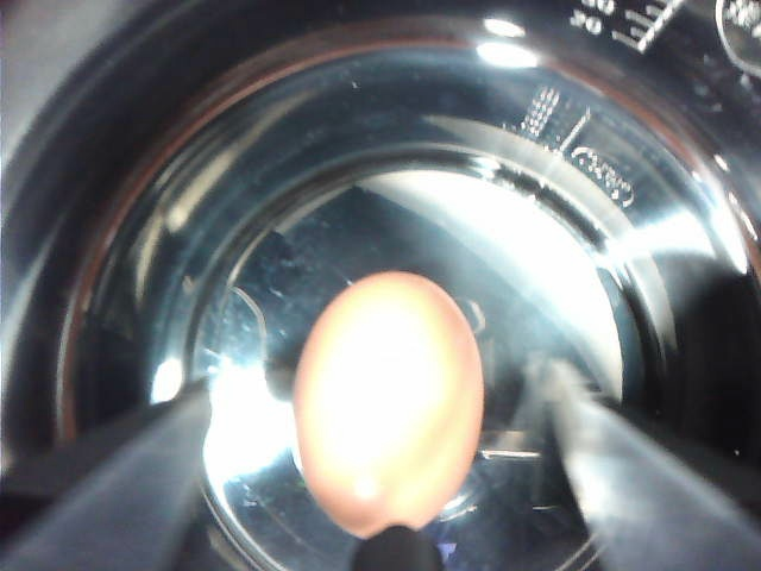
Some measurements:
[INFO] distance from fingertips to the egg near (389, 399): 3.3 cm.
